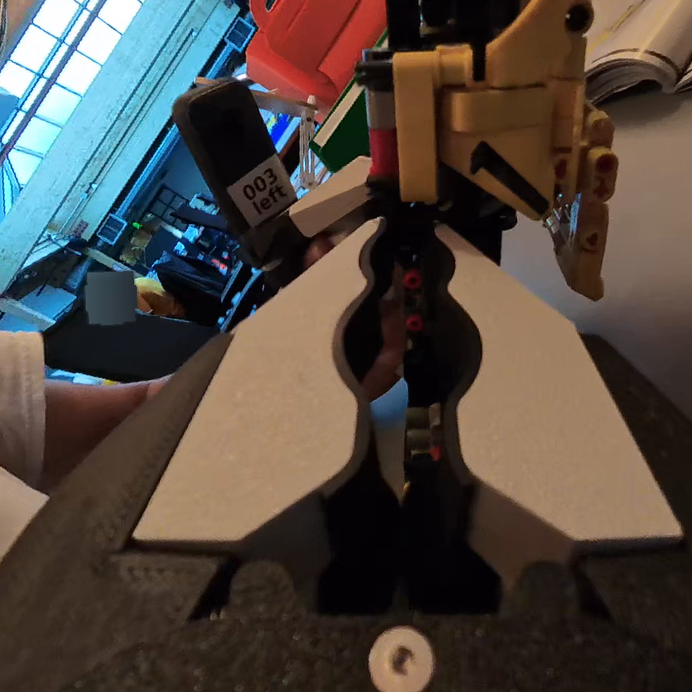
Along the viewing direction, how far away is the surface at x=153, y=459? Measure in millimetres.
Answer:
About 79 mm.
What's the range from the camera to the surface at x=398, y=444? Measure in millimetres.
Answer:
About 339 mm.
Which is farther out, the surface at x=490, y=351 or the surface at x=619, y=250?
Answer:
The surface at x=619, y=250.
